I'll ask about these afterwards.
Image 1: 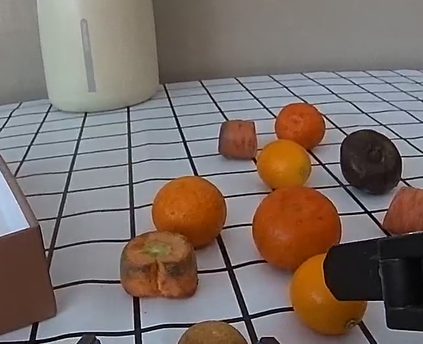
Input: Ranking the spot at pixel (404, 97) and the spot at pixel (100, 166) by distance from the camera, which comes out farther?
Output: the spot at pixel (404, 97)
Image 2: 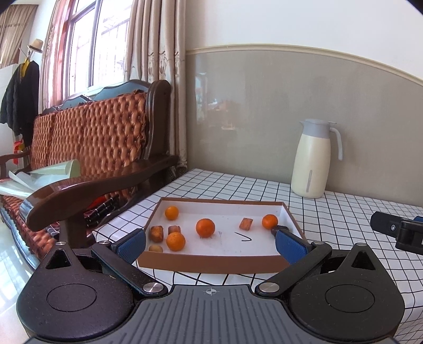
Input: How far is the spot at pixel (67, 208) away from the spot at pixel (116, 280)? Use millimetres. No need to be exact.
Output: about 456 millimeters
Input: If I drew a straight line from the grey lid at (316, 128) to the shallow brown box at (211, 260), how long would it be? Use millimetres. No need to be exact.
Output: about 521 millimeters
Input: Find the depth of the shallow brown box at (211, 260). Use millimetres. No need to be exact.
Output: about 324 millimeters
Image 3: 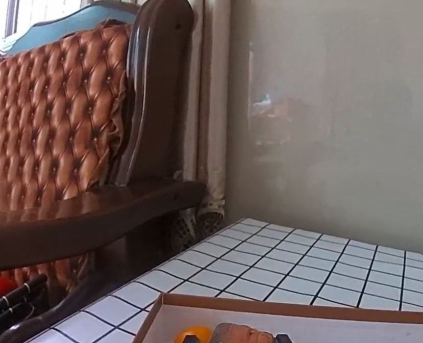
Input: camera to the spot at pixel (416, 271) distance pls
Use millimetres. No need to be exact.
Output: about 463 millimeters
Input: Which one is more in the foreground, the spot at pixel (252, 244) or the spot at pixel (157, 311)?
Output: the spot at pixel (157, 311)
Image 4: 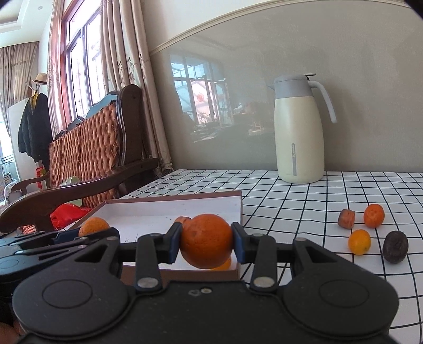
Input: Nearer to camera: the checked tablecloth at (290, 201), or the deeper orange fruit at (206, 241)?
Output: the deeper orange fruit
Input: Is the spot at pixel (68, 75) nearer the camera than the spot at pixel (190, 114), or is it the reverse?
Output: the spot at pixel (190, 114)
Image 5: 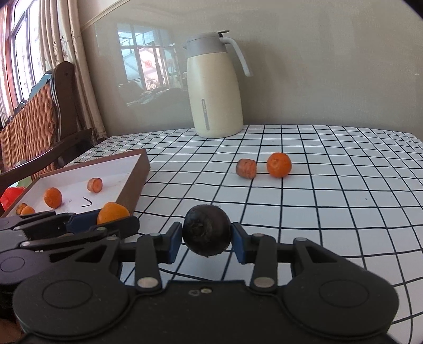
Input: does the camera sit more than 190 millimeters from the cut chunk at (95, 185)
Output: yes
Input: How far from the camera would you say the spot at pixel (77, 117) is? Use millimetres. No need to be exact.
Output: about 688 millimeters
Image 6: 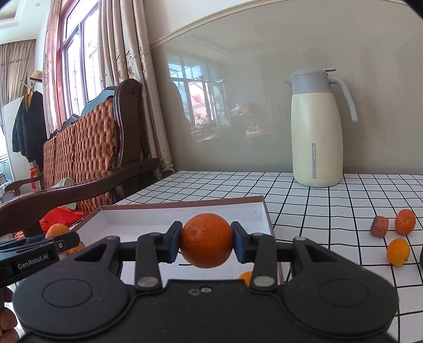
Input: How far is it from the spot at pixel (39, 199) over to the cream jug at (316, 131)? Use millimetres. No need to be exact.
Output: about 679 millimeters
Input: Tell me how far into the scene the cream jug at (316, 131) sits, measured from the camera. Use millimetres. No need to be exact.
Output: about 370 millimeters
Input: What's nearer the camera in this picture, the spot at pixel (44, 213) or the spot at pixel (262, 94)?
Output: the spot at pixel (44, 213)
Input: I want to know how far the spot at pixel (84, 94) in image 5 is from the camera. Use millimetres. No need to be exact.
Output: about 673 millimeters
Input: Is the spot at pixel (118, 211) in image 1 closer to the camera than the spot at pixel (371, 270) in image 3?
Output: yes
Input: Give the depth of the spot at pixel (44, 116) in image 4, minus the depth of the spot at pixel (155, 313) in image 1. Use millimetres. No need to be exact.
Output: 1376 millimeters
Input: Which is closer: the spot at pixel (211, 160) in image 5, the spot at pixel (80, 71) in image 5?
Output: the spot at pixel (211, 160) in image 5
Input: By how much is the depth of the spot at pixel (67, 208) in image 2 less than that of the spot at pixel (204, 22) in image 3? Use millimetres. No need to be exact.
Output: 281 millimeters
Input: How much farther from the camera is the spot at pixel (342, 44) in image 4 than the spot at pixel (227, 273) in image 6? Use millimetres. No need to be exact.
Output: 141 millimeters
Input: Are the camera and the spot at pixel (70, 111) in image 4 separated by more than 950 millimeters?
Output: yes
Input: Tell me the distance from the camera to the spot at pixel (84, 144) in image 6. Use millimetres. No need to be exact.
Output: about 817 millimeters
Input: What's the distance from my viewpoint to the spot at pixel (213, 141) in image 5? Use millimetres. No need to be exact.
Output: about 479 millimeters
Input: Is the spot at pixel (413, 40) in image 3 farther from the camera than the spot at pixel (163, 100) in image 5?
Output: no
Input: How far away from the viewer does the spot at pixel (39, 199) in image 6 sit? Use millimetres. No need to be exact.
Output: about 365 millimeters
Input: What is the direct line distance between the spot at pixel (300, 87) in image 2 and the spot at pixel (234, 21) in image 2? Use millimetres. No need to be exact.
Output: about 422 millimeters
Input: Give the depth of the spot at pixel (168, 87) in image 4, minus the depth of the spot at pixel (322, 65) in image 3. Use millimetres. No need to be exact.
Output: 136 millimeters
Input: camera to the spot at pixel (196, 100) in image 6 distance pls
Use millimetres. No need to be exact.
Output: about 666 millimeters
